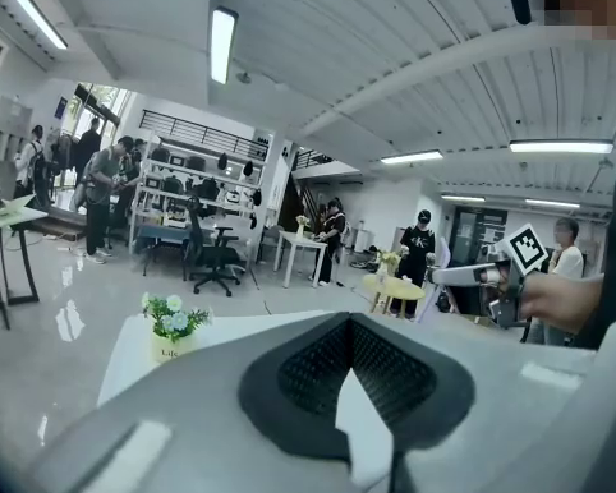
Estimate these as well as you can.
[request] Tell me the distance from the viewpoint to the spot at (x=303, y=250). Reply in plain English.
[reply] The spot at (x=303, y=250) has a depth from the camera of 5.10 metres.
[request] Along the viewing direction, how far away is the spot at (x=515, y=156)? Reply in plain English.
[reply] Measured from the camera, the spot at (x=515, y=156) is 1.65 metres away.
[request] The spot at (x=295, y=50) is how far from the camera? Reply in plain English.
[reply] As far as I can tell, the spot at (x=295, y=50) is 1.46 metres from the camera.
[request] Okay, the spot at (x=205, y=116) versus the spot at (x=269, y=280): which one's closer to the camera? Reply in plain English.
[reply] Looking at the spot at (x=205, y=116) and the spot at (x=269, y=280), what sits nearer the lens is the spot at (x=269, y=280).
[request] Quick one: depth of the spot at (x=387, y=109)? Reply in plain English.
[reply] The distance from the camera to the spot at (x=387, y=109) is 2.08 metres.
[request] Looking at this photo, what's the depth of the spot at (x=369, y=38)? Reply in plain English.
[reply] The spot at (x=369, y=38) is at a depth of 1.08 metres.
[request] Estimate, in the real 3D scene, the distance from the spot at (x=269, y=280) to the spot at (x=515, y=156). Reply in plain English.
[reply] In the real scene, the spot at (x=269, y=280) and the spot at (x=515, y=156) are separated by 4.33 metres, point to point.
